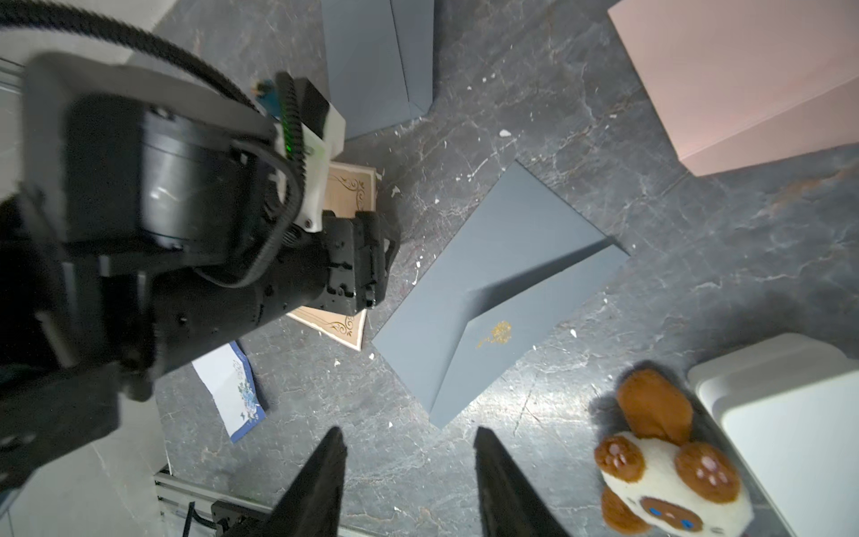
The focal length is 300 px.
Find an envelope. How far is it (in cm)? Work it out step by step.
Position in the image: (502, 279)
Edges: (418, 401), (572, 207)
Size in the image = sqrt((572 - 418)^2 + (401 - 207)^2) = 248 px
Actual size: about 22.1 cm
Depth = focal length * actual size / size in the image = 300 * 22.1 / 248 = 26.7 cm
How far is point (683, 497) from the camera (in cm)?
18.6
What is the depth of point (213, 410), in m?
0.49
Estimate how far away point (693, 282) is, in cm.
20.4
